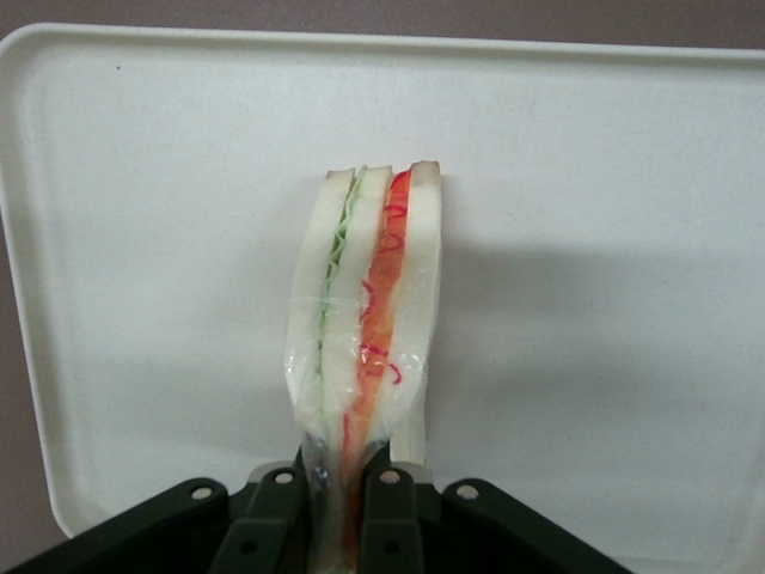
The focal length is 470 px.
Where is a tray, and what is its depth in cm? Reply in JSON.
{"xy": [595, 389], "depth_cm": 22.2}
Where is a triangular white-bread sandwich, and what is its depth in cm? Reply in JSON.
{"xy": [365, 287], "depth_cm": 15.4}
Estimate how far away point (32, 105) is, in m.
0.203
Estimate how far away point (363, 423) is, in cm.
13.5
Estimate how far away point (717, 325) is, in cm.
21.1
